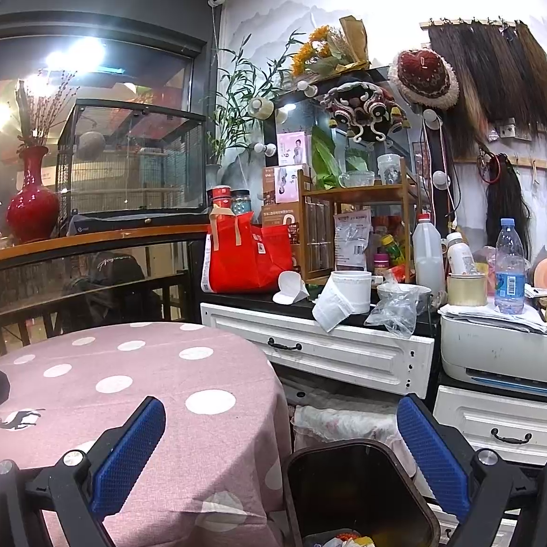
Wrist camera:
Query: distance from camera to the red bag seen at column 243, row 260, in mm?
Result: 892 mm or so.
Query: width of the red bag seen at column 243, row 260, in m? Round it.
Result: About 0.30 m across.
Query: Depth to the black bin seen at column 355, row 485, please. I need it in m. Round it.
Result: Around 0.52 m.
